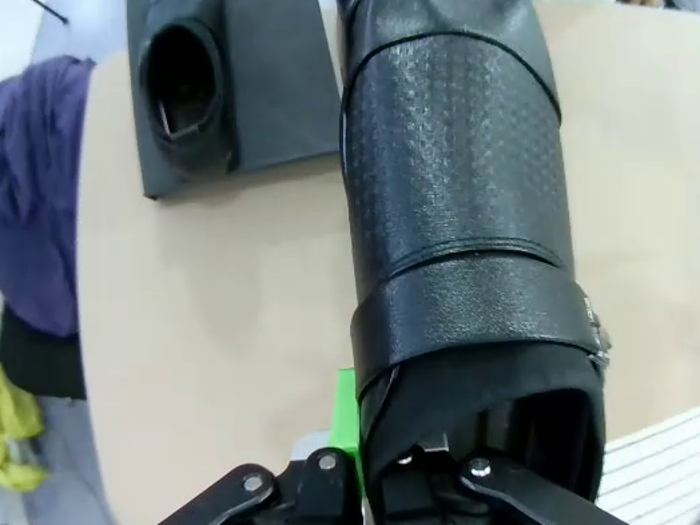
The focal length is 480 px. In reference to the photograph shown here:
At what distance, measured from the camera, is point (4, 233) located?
83.6cm

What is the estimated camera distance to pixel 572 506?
0.08 m

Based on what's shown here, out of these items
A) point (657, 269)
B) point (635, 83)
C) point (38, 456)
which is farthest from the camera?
point (38, 456)

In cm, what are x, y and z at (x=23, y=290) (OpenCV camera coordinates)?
(-70.4, 5.9, 88.1)

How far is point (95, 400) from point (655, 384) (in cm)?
63.3

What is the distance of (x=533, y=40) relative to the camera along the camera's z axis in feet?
0.48

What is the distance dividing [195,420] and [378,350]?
0.42m

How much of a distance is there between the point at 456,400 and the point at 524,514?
29 mm

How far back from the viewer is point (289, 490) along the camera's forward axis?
0.327ft

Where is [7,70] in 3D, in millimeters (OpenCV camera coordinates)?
(-1496, -833, 1619)

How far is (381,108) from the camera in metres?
0.13

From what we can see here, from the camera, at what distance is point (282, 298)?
497 mm

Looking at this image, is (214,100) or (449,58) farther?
(214,100)

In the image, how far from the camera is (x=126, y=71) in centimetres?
56.5

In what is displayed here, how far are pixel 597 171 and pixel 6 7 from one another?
2563mm

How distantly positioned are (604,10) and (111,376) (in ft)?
2.73

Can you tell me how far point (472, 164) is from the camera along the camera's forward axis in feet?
0.40

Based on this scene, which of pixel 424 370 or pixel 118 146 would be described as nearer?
pixel 424 370

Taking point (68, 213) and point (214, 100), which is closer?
point (214, 100)

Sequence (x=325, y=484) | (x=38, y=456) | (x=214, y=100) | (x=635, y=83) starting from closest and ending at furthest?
(x=325, y=484) → (x=214, y=100) → (x=635, y=83) → (x=38, y=456)

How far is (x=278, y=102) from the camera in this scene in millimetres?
465

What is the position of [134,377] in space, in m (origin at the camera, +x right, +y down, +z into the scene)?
(-0.231, 0.122, 0.475)

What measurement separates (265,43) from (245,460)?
0.43 m
